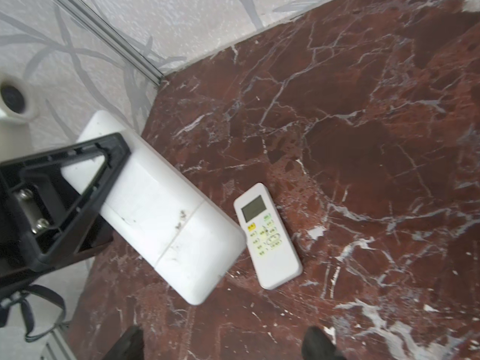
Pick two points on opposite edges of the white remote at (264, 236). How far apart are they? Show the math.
True size ≈ 13.0 cm
Opposite edges: (245, 193), (284, 282)
Size in the image = √((284 - 245)² + (282 - 193)²) = 97 px
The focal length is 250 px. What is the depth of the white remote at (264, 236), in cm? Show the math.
Distance = focal length × true size / size in the image = 250 × 13.0 / 97 = 33.5 cm
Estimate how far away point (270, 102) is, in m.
0.433
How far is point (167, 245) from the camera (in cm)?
15.4
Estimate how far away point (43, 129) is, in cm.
62.8
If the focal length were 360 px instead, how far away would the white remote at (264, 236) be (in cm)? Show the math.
Distance = focal length × true size / size in the image = 360 × 13.0 / 97 = 48.2 cm
